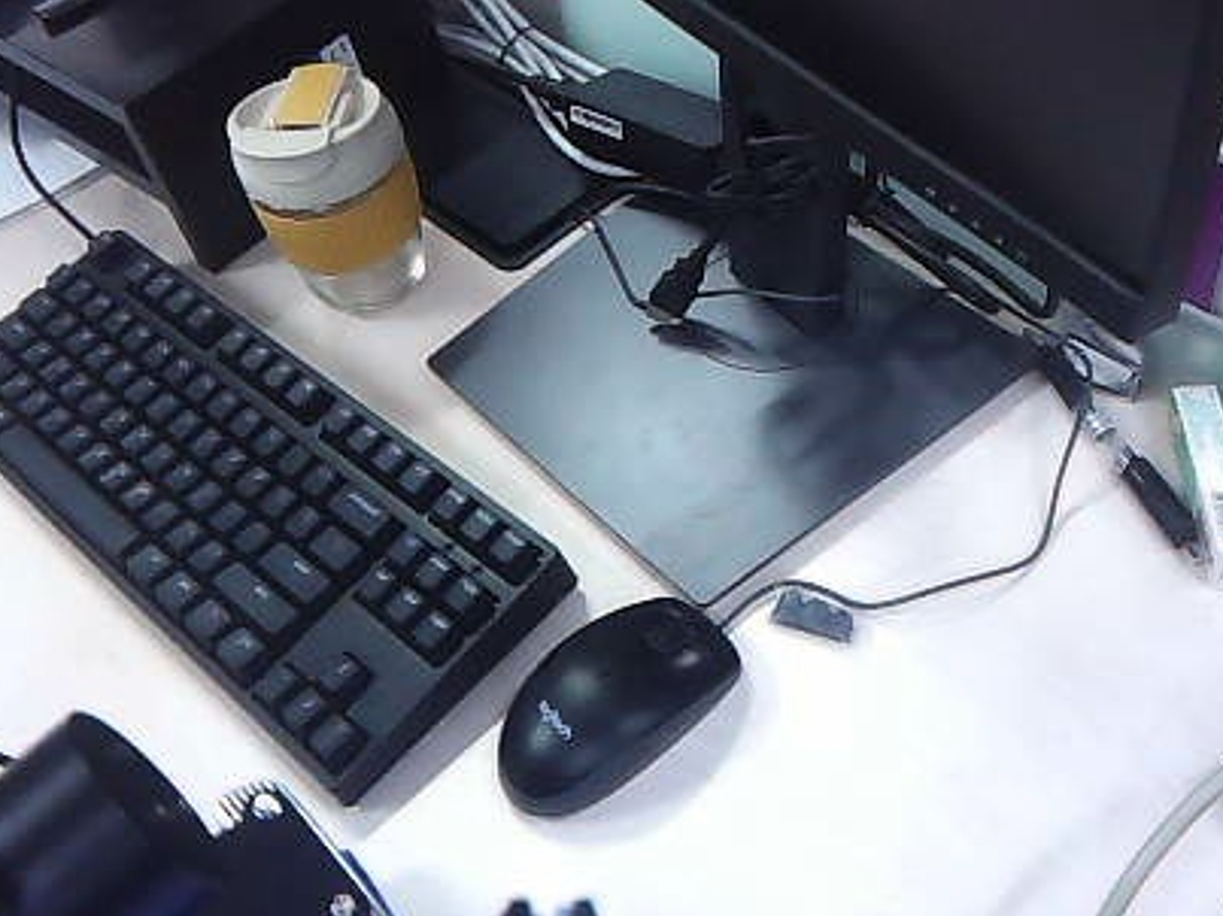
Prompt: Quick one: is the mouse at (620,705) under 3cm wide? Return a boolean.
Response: false

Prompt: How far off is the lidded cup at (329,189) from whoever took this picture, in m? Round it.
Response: about 0.69m

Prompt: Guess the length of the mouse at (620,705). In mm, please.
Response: about 109mm

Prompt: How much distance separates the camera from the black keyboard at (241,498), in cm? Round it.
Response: about 65cm

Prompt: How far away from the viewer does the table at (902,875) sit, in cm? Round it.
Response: about 53cm

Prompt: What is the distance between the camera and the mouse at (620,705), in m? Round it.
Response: about 0.56m

